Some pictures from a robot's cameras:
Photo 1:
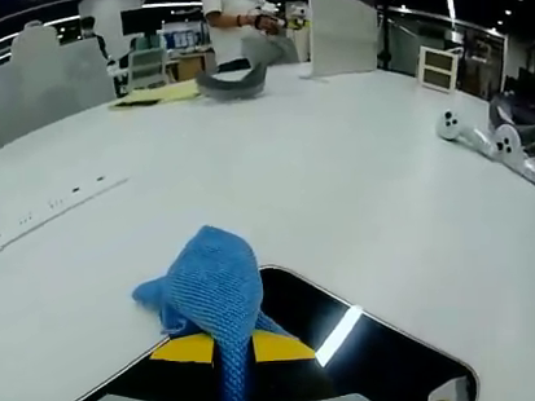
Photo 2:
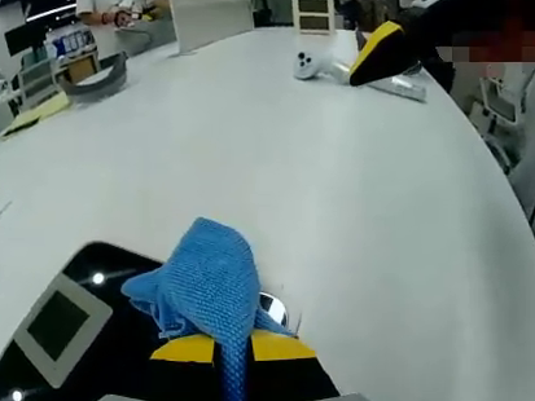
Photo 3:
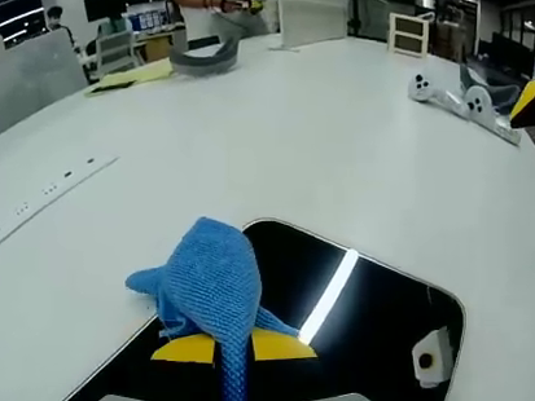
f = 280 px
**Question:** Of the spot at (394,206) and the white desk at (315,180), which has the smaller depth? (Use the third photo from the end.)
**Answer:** The spot at (394,206).

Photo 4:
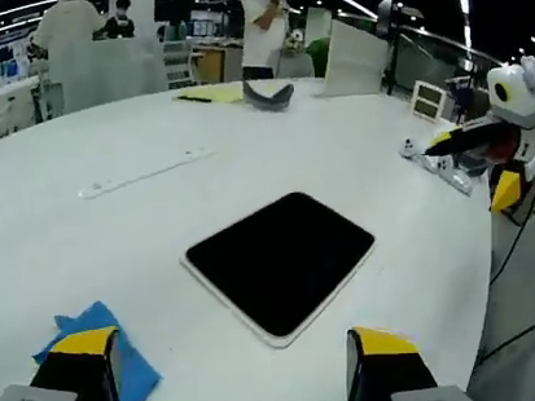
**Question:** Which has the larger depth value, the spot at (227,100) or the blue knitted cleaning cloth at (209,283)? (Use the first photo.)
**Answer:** The spot at (227,100).

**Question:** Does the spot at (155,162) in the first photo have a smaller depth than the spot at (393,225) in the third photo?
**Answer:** No.

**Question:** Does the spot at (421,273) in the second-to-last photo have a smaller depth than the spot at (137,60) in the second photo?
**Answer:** Yes.

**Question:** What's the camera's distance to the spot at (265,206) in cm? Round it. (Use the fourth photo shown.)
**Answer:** 41 centimeters.

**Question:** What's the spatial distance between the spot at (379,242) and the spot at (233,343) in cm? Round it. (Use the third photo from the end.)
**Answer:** 12 centimeters.

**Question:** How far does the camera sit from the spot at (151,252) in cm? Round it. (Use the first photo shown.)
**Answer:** 18 centimeters.

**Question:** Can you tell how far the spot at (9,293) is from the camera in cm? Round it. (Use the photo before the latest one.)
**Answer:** 13 centimeters.

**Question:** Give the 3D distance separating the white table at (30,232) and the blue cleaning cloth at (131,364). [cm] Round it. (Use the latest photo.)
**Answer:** 28 centimeters.

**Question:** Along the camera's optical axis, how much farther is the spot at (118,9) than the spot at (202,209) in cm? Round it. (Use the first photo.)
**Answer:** 383 centimeters.

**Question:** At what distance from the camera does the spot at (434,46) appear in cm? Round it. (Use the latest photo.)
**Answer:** 497 centimeters.

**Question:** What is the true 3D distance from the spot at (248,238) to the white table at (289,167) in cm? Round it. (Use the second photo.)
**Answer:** 9 centimeters.

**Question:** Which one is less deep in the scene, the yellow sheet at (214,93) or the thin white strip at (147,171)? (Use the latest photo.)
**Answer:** The thin white strip.

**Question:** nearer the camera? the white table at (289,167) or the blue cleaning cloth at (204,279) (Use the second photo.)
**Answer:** The blue cleaning cloth.

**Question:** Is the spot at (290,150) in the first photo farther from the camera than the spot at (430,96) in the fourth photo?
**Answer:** No.

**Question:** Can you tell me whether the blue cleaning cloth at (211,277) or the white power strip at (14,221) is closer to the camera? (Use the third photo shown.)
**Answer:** The blue cleaning cloth.

